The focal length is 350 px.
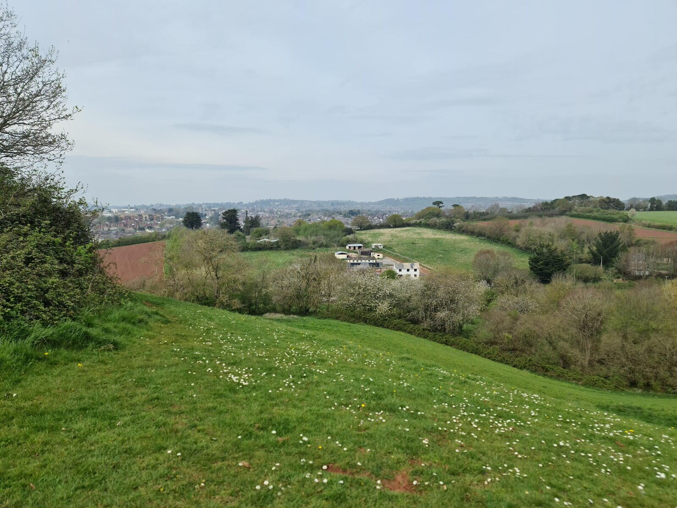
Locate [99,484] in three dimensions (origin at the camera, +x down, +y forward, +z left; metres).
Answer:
(3.83, 5.76, 3.97)

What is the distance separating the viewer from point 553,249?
67.6 metres

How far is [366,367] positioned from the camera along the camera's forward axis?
14477 mm

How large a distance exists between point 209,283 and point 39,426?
34153 mm

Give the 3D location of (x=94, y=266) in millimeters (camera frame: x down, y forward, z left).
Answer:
(569, 16344, 11483)

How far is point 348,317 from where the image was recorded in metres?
40.7

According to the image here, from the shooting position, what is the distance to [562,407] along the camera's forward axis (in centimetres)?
1346

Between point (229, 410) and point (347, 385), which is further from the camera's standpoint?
point (347, 385)

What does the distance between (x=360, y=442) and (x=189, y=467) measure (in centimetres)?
362

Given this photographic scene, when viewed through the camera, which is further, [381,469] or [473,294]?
[473,294]

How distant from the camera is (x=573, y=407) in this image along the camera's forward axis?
46.6 feet

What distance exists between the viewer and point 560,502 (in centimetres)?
663

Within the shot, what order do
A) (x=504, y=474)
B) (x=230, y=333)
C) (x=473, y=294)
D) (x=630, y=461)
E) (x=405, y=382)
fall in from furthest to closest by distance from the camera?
(x=473, y=294)
(x=230, y=333)
(x=405, y=382)
(x=630, y=461)
(x=504, y=474)

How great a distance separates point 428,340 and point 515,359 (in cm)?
800

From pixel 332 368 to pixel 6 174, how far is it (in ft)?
56.2

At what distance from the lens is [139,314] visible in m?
15.5

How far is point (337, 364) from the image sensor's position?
1398 cm

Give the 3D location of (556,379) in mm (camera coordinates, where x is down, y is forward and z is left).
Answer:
(10401, 28734, -18083)

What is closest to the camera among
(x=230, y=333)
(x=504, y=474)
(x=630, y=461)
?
(x=504, y=474)

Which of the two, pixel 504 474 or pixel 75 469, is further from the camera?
pixel 504 474

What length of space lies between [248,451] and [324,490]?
1.84 metres

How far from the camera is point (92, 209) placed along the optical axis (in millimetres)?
18203

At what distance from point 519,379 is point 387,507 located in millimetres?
19575
